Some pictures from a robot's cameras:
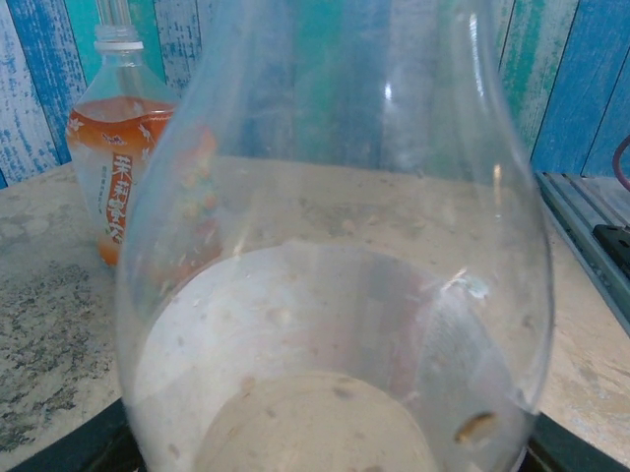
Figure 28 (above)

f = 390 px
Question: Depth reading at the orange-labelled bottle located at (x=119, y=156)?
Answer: Approx. 28.3 centimetres.

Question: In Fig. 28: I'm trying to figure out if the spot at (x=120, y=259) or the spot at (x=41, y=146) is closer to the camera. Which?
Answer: The spot at (x=120, y=259).

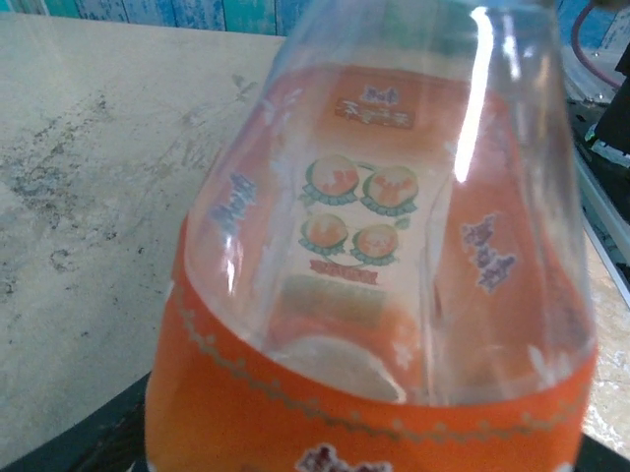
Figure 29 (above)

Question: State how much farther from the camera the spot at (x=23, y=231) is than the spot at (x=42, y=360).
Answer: Approx. 6.1 centimetres.

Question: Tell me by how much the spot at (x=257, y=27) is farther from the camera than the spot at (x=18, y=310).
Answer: Approx. 38.6 centimetres.

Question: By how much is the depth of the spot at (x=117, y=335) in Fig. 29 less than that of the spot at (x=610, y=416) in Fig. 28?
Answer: 3.3 centimetres.

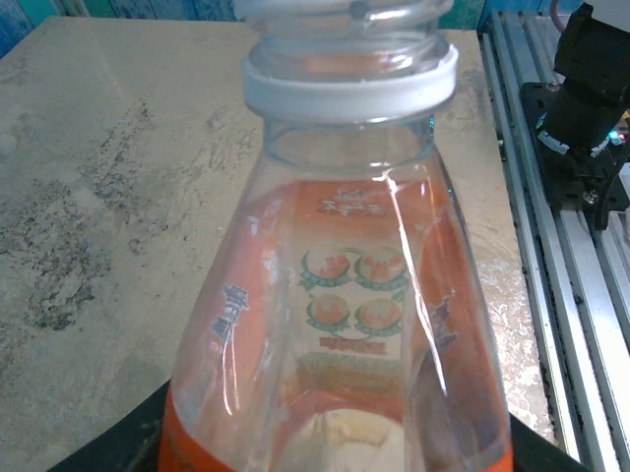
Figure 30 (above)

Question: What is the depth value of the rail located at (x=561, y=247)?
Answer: Approx. 34.9 centimetres.

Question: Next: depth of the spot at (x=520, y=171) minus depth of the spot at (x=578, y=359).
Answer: Approx. 12.4 centimetres.

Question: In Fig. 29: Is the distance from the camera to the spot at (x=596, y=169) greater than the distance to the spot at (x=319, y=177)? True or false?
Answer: True.

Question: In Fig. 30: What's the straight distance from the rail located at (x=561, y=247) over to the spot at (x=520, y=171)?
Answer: Approx. 10.2 centimetres.

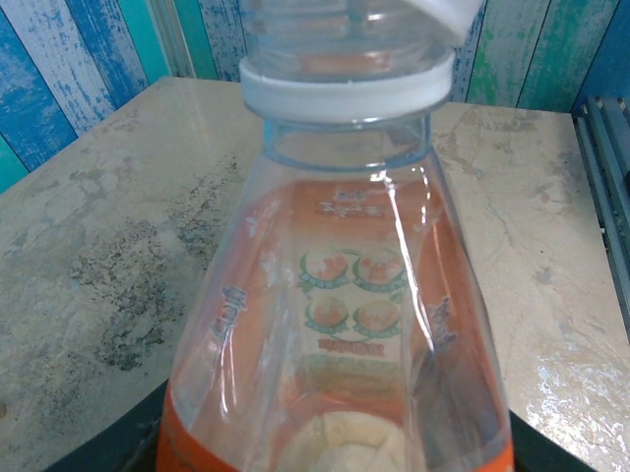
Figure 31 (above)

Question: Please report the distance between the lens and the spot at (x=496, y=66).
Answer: Approx. 59.9 centimetres.

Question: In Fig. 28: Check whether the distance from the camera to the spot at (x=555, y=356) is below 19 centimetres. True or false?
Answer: False.

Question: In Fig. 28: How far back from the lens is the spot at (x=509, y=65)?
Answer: Approx. 56.2 centimetres.

